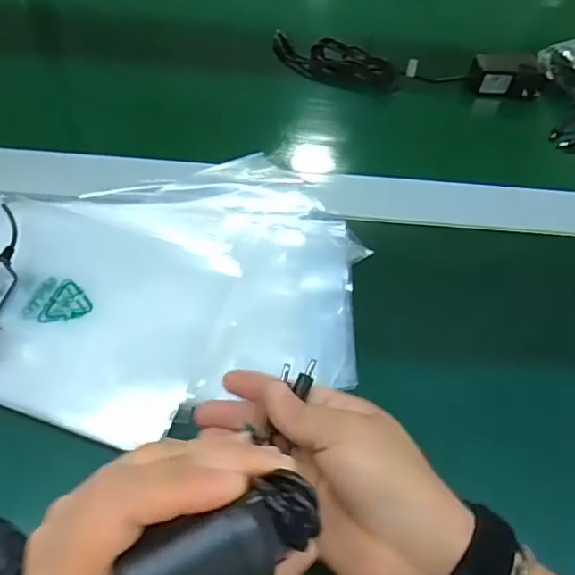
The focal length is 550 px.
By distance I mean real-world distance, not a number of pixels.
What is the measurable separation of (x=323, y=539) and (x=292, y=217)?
0.243m

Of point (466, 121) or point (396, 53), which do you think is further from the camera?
point (396, 53)

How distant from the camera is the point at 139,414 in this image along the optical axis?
0.325 meters

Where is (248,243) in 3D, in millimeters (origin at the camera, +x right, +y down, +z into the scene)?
(-28, -32, 400)

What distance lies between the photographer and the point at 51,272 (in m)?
0.376

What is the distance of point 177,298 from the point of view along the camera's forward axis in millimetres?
377

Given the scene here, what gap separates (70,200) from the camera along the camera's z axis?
0.419 m

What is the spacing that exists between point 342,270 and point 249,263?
0.071 meters

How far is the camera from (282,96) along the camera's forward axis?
107.3cm

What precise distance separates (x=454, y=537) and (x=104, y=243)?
0.292 metres

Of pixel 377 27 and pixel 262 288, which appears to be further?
pixel 377 27

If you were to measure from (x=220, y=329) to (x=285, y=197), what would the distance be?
135 mm

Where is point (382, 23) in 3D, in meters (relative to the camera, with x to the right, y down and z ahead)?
(0.224, -0.621, 1.291)

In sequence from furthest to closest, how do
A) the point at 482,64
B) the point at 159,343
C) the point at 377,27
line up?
the point at 377,27 > the point at 482,64 > the point at 159,343

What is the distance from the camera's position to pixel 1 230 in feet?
1.253

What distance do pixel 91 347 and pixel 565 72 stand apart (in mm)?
581

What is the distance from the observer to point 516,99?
1.929 ft

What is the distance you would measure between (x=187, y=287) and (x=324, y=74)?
33.9cm

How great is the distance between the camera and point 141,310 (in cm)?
36.8

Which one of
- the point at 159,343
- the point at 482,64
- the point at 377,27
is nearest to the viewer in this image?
the point at 159,343

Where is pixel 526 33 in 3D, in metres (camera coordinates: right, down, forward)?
(0.559, -0.594, 1.284)

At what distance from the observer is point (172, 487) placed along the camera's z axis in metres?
0.162

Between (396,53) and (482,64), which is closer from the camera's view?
(482,64)
